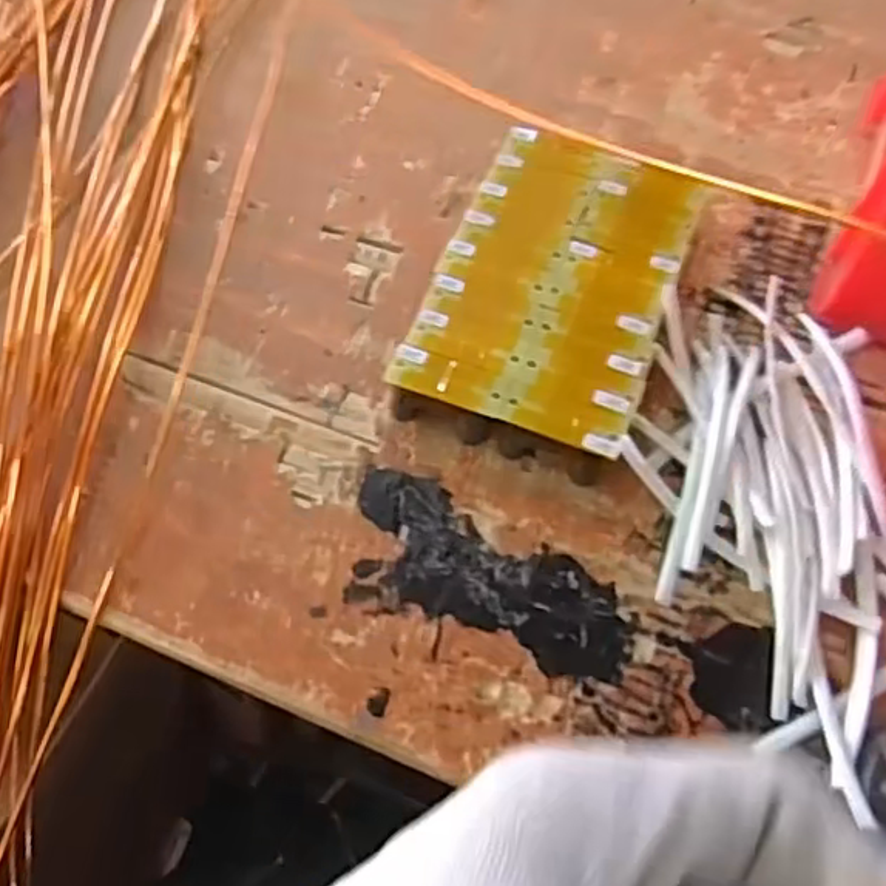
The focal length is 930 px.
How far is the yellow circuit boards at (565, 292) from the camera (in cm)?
61.3
